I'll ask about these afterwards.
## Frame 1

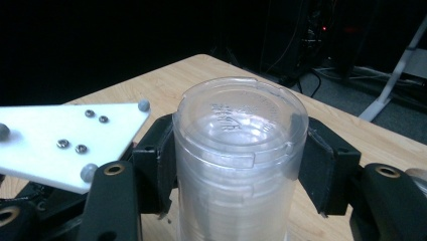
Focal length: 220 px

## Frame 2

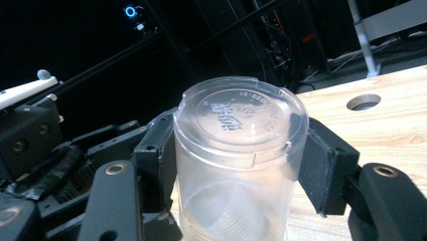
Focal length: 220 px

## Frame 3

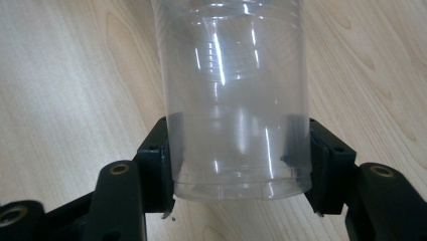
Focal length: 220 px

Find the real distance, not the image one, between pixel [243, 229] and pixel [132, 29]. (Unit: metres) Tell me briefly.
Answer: roughly 0.20 meters
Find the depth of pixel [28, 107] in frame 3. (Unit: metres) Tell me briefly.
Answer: Somewhere near 0.17 meters.
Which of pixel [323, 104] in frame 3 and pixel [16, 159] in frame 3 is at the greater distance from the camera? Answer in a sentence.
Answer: I think pixel [323, 104] in frame 3.
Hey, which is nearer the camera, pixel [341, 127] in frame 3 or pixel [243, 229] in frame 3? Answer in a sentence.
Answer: Pretty sure it's pixel [243, 229] in frame 3.
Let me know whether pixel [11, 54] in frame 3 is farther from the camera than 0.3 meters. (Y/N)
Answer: N
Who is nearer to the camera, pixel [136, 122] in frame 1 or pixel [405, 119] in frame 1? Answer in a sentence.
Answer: Pretty sure it's pixel [136, 122] in frame 1.
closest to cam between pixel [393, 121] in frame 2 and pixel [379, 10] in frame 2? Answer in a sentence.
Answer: It's pixel [393, 121] in frame 2.
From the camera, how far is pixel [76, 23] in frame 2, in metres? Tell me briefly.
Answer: Around 1.17 meters.
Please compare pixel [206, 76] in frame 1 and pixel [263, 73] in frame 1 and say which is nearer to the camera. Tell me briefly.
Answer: Pixel [206, 76] in frame 1, it seems.
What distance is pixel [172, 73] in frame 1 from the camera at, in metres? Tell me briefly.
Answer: Approximately 0.55 meters.
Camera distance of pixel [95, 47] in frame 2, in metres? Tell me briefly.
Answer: About 1.21 meters from the camera.
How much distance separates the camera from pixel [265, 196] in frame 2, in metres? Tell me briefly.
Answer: Close to 0.08 meters.
